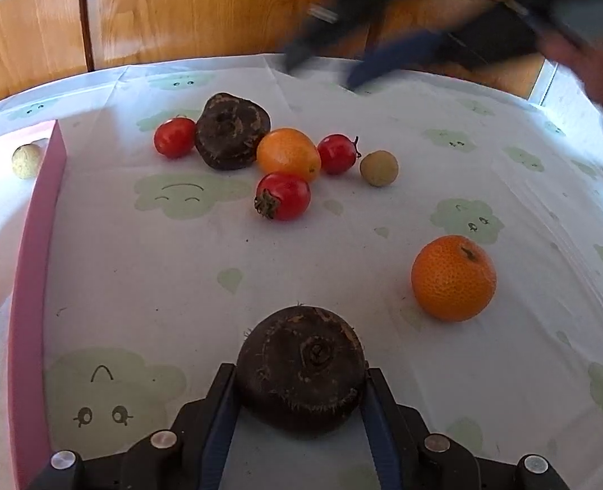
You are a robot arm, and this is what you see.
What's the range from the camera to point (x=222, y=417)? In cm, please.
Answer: That's 8.6 centimetres.
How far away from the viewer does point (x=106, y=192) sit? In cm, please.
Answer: Looks like 18.1 centimetres.
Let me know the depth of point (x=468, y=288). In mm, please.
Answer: About 129 millimetres.
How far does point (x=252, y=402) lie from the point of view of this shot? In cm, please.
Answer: Somewhere near 10.1 centimetres.
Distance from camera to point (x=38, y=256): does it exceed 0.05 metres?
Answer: yes
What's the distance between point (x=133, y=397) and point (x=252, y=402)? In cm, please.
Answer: Approximately 4.6 centimetres.
